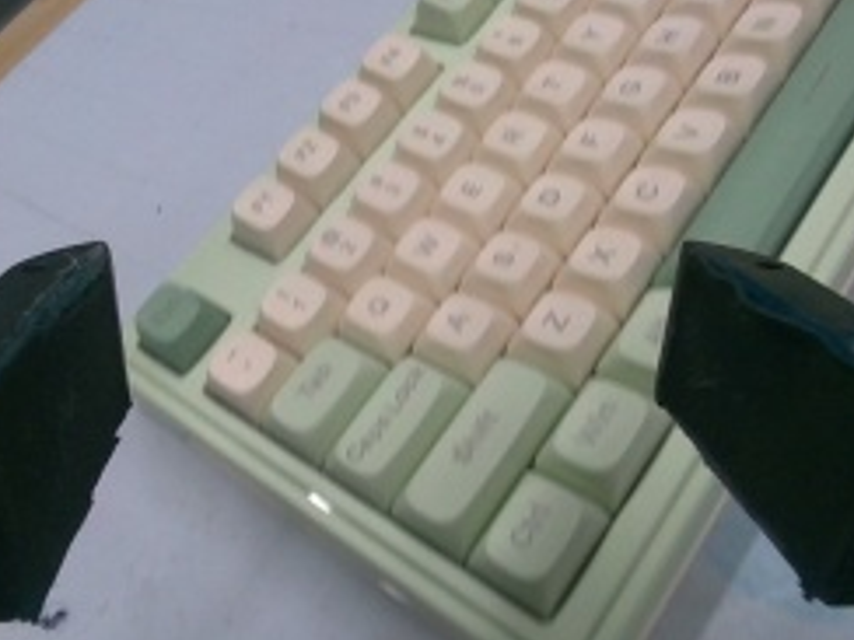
Q: What 3D move in camera directions (left/right, up/down, forward/back) takes the keyboard at 649,85 to the position of the Ctrl key at 537,547? Measure in centimetres. No need to be exact. Use signs: + is left and down and forward.
A: 4, 10, -5
Q: If the gripper fingers can only open to 3 cm, is the Ctrl key too wide to fit between them?
A: no
